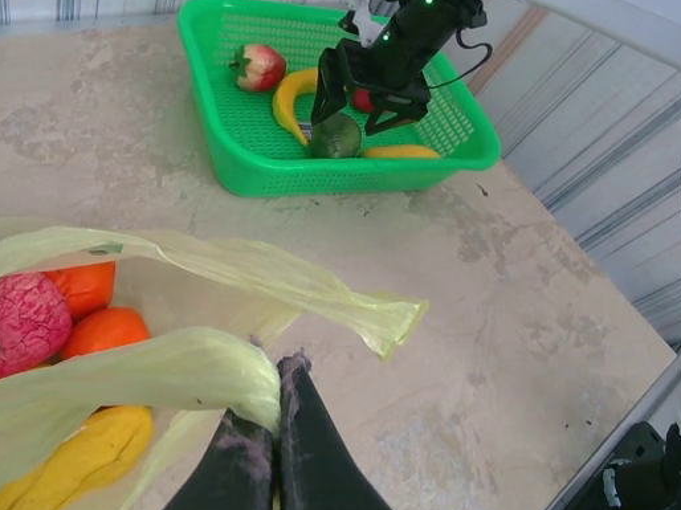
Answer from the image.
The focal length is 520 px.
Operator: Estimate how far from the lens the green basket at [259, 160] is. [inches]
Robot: The green basket at [259, 160] sits about 18.9 in away.
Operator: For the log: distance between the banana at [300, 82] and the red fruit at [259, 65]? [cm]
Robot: They're about 6.3 cm apart.
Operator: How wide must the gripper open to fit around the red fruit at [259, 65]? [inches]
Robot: I'd estimate 2.6 in.
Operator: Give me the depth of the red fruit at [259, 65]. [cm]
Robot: Somewhere near 63.2 cm.
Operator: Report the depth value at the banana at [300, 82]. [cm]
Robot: It's roughly 66.4 cm from the lens.
